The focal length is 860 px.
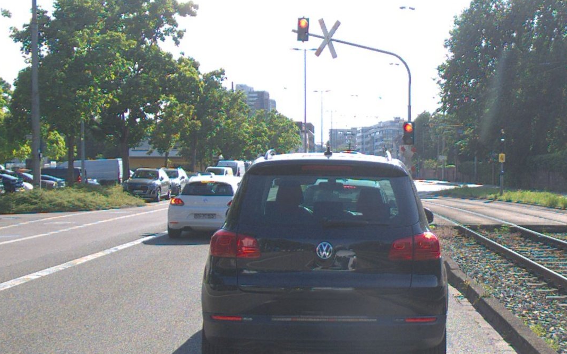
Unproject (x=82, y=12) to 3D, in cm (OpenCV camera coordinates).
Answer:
(-927, -728, 4088)

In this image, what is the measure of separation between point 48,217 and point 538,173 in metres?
43.5

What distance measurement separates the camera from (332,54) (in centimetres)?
2903

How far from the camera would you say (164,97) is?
56.3m

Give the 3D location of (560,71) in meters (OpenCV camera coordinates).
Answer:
(21.25, -7.78, 64.21)

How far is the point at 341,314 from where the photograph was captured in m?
5.78

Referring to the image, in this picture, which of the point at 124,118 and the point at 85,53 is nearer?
the point at 85,53

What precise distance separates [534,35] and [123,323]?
63996mm

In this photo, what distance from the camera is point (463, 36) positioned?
6930 centimetres

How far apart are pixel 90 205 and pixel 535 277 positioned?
90.6 feet

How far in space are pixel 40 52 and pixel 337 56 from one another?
1780cm

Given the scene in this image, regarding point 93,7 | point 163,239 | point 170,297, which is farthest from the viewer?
point 93,7

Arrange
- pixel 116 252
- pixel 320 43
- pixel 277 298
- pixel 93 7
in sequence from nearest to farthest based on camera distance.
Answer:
pixel 277 298 < pixel 116 252 < pixel 320 43 < pixel 93 7

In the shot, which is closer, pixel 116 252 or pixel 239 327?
pixel 239 327

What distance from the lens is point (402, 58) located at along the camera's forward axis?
2883 cm

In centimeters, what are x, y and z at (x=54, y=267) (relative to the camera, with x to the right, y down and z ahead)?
(-350, 133, 1370)

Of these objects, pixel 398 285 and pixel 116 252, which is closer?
pixel 398 285

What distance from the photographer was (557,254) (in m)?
16.3

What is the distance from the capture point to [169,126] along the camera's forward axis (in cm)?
6264

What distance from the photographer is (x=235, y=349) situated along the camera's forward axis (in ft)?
20.3

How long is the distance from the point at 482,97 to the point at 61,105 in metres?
41.5

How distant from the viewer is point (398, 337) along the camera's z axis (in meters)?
5.72

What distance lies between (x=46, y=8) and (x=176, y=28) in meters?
12.3
